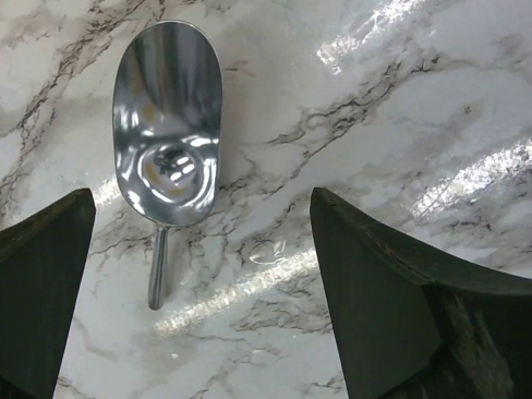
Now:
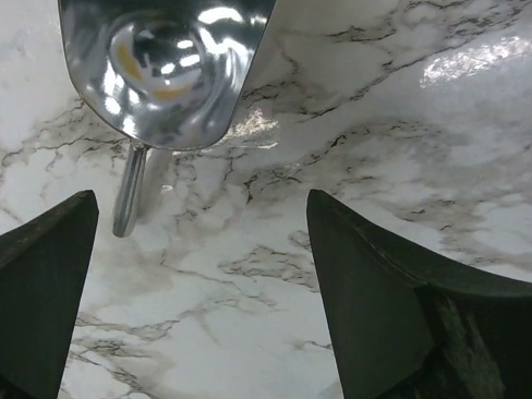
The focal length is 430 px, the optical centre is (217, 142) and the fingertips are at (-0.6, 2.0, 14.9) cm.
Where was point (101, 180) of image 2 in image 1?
[138, 270]
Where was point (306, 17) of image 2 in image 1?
[253, 134]
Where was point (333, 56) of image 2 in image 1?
[273, 153]
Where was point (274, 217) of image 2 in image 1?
[262, 273]
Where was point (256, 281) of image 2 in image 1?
[261, 333]
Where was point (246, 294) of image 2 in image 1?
[256, 348]
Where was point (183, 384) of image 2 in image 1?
out of view
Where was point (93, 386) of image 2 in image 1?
out of view
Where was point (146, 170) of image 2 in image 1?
[169, 252]
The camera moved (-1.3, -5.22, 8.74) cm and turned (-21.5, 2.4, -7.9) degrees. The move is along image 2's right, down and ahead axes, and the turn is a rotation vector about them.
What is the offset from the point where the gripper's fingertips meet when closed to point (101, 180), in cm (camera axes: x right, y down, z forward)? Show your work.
Same point in image 1: (138, 270)
Lens distortion: small
Corrected for the turn = (138, 270) rotated by (21.5, -2.4, 7.9) degrees = (117, 93)
Parallax in y = 93 - 180 = -87 px
Pixels from centre = 93 - 142 = -49 px
Depth = (focal length · move down - pixels from centre · move ahead) / parallax = (430 · (-5.22) - (-49) · 8.74) / (-87) = (-2244.6 - (-428.26)) / (-87) = -1816.34 / (-87) = 20.9 cm
Right of the camera = (x - centre x) · depth / focal length = (101 - 217) · 20.9 / 430 = -5.6 cm
Down from the camera = (y - centre y) · depth / focal length = (180 - 142) · 20.9 / 430 = 1.8 cm
From the fingertips = (right, down, depth) - fingertips = (-5.6, 1.8, 20.9) - (-0.6, 2.0, 14.9) = (-5.0, -0.2, 6.0) cm
If I closed now, would that point be between the fingertips? no
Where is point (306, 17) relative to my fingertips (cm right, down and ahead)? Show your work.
Same point in image 1: (253, 134)
Lens distortion: small
Corrected for the turn = (253, 134) rotated by (21.5, -2.4, 7.9) degrees = (250, -31)
Parallax in x = 250 - 306 = -56 px
Pixels from centre = 250 - 217 = 33 px
Depth = (focal length · move right - pixels from centre · move ahead) / parallax = (430 · (-1.3) - 33 · 8.74) / (-56) = (-559 - 288.42) / (-56) = -847.42 / (-56) = 15.1 cm
Right of the camera = (x - centre x) · depth / focal length = (306 - 217) · 15.1 / 430 = 3.1 cm
Down from the camera = (y - centre y) · depth / focal length = (17 - 142) · 15.1 / 430 = -4.4 cm
From the fingertips = (right, down, depth) - fingertips = (3.1, -4.4, 15.1) - (-0.6, 2.0, 14.9) = (3.7, -6.4, 0.2) cm
If I closed now, would that point be between the fingertips? no
